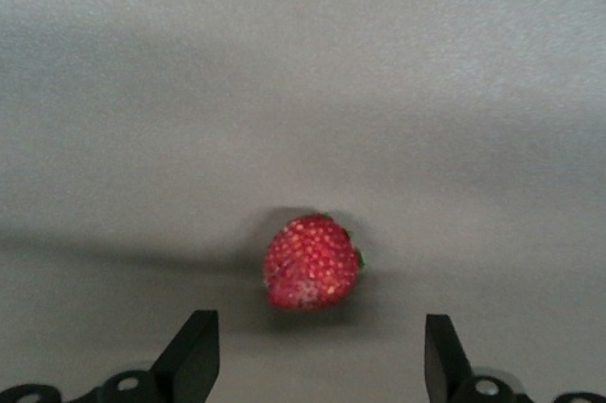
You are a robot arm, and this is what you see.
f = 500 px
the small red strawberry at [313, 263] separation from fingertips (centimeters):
3.1
